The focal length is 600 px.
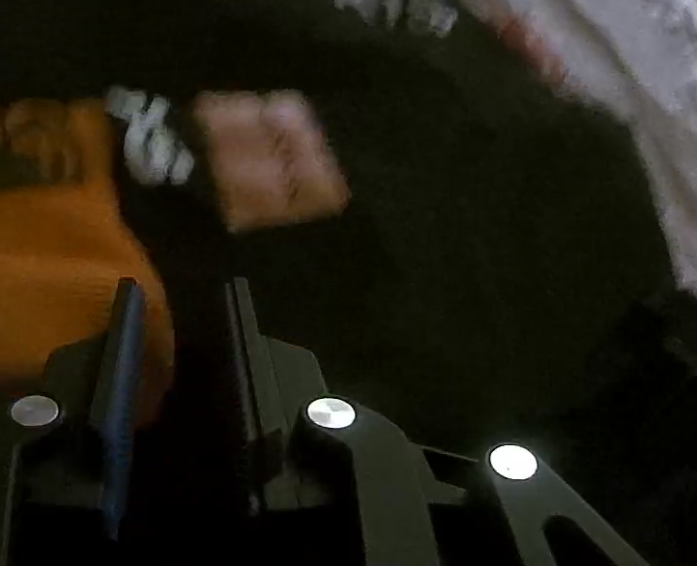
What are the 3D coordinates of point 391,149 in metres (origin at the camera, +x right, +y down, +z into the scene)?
(0.016, -0.048, 0.217)

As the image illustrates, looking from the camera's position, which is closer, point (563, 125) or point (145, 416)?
point (145, 416)

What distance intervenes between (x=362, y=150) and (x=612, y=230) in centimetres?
15.9

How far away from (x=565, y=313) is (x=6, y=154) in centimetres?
21.5

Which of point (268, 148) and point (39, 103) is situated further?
point (268, 148)

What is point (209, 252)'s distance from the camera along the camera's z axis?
0.159 metres

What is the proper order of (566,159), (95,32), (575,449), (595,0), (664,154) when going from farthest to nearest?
(595,0), (664,154), (566,159), (575,449), (95,32)

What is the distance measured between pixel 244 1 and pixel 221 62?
0.037 metres

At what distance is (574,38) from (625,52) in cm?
7.9

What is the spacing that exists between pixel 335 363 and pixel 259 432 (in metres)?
0.085

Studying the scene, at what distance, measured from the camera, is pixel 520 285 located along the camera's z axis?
230mm

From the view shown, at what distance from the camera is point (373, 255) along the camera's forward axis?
0.625 ft

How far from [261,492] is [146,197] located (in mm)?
104

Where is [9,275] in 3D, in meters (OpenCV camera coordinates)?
(-0.075, 0.001, 0.118)

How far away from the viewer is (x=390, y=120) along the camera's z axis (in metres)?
0.223

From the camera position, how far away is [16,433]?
0.227 ft

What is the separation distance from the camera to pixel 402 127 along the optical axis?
0.225 m

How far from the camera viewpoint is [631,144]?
33.4cm

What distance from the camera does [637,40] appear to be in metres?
0.478

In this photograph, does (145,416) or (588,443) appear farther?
(588,443)

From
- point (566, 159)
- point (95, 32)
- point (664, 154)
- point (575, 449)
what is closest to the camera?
point (95, 32)

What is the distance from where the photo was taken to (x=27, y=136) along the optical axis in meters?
0.137

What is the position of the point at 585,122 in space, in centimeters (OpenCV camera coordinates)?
(14.2, -8.3, 32.0)
